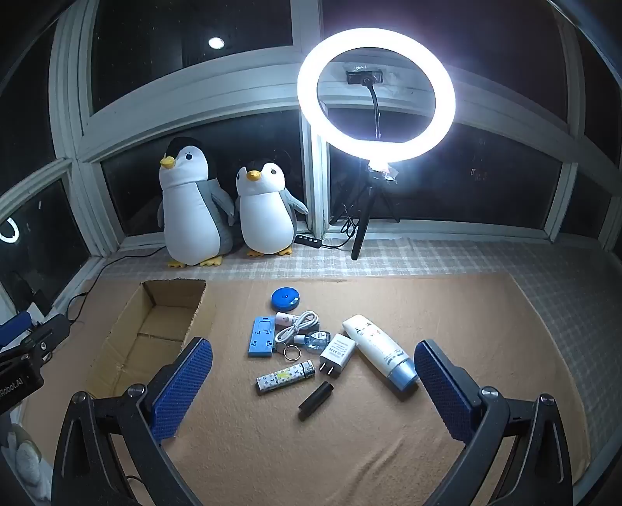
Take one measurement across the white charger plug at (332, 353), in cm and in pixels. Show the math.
Actual span: about 3.6 cm
Opposite edges: (325, 348), (347, 362)
Span in the image = sqrt((347 - 325)^2 + (362 - 348)^2) = 26 px
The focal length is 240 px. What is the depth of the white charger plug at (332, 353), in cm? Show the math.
Depth = focal length * actual span / span in the image = 240 * 3.6 / 26 = 33.2 cm
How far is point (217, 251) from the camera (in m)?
0.53
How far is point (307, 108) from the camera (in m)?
0.34
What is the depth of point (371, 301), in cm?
42.0
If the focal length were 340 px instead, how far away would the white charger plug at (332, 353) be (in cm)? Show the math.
Depth = focal length * actual span / span in the image = 340 * 3.6 / 26 = 47.1 cm
